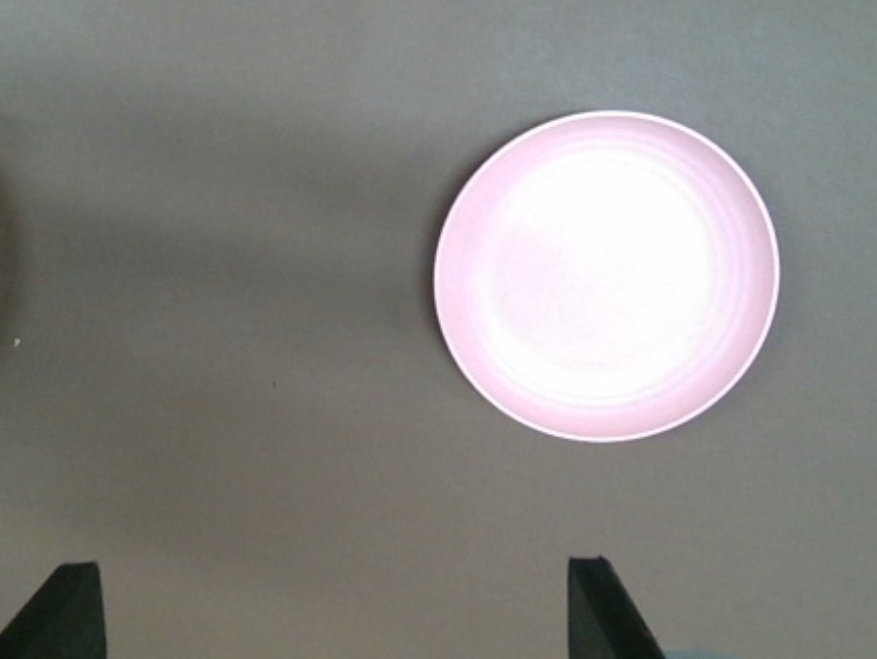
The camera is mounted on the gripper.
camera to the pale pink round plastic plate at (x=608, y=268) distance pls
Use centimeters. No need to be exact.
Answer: About 47 centimeters
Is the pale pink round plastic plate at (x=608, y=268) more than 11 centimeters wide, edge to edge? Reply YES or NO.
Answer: YES
